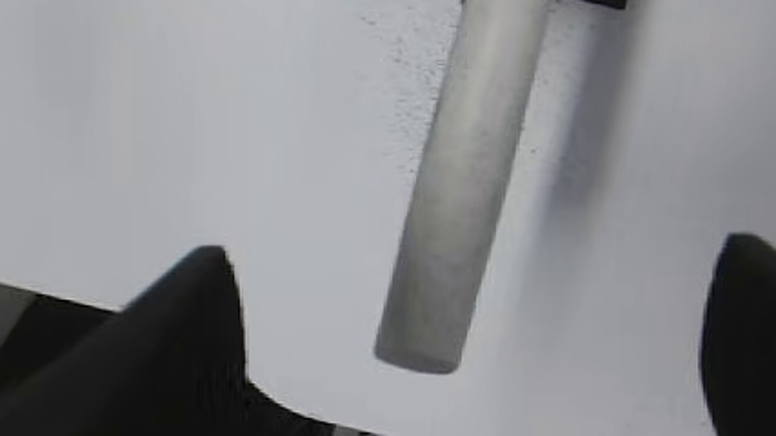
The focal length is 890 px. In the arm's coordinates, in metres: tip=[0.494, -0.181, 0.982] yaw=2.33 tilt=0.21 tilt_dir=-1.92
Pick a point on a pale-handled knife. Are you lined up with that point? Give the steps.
Pale-handled knife: pixel (477, 86)
Going straight down, the gripper lands at: (497, 183)
Error right in the image ~ -0.004 m
Error up in the image ~ 0.019 m
Image right, in the arm's axes = (cos(yaw), sin(yaw)) = (cos(2.33), sin(2.33)) = (-0.688, 0.725)
Image up, in the arm's axes = (-sin(yaw), cos(yaw)) = (-0.725, -0.688)
Move = error right * image right + error up * image up = -0.004 * (-0.688, 0.725) + 0.019 * (-0.725, -0.688) = (-0.011, -0.016) m
New position = tip + move = (0.494, -0.181) + (-0.011, -0.016) = (0.483, -0.197) m
Distance to move = sqrt((-0.011)**2 + (-0.016)**2) = 0.019 m
Lined up (within 0.02 m)? 0.019 < 0.02, so yes
